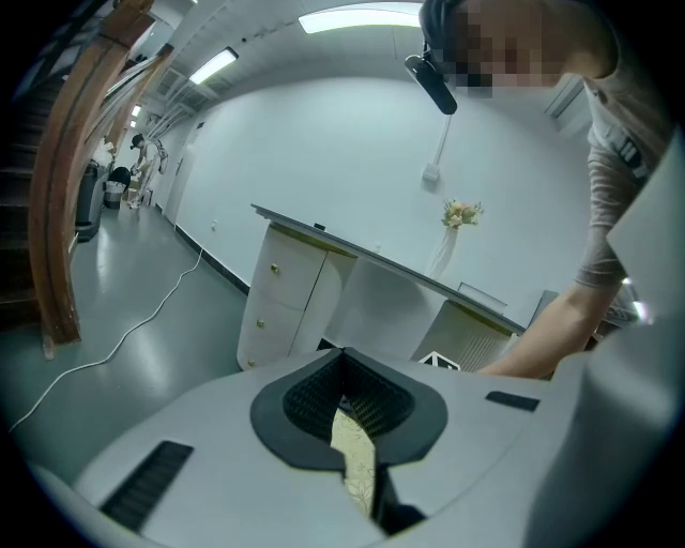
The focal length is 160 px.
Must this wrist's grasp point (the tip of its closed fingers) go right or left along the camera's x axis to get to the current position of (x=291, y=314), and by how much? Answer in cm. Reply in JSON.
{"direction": "left", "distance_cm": 18.5}

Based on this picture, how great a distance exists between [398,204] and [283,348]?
0.942 meters

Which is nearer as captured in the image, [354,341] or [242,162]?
[354,341]

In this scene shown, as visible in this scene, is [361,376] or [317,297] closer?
[361,376]

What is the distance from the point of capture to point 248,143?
120.5 centimetres

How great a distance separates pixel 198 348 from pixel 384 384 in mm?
1020

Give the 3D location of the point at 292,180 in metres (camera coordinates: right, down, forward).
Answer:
(-0.364, -0.677, 1.074)

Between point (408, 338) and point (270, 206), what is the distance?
1351mm

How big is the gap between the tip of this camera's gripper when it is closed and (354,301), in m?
0.888

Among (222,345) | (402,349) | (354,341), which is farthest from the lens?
(354,341)

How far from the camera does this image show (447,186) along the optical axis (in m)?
0.784

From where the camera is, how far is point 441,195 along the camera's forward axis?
2.629 ft

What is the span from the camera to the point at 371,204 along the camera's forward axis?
92.5cm

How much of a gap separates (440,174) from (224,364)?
158.1 centimetres

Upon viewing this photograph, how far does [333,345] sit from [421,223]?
95.5cm

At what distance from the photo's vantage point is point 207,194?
4.680 ft

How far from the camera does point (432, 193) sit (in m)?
0.815

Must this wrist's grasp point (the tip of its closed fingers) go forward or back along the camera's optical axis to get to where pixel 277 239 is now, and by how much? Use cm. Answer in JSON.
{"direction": "forward", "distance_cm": 38.8}

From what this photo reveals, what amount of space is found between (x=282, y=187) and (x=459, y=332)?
135.6 centimetres

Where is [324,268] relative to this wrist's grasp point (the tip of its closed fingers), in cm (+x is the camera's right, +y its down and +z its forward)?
(-6.5, -6.6, 41.9)

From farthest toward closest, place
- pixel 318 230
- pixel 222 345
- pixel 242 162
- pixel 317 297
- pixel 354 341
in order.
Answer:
pixel 242 162 > pixel 354 341 > pixel 222 345 > pixel 317 297 > pixel 318 230

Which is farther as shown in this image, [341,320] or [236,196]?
[236,196]

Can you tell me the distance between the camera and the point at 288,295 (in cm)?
52.3

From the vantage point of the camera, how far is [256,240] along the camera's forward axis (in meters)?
1.205

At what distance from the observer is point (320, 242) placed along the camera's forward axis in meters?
0.490

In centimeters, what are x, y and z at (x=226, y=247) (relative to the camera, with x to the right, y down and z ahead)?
(-109.4, -23.0, 133.5)

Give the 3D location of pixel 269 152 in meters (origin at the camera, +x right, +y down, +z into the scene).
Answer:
(-0.624, -1.025, 1.132)
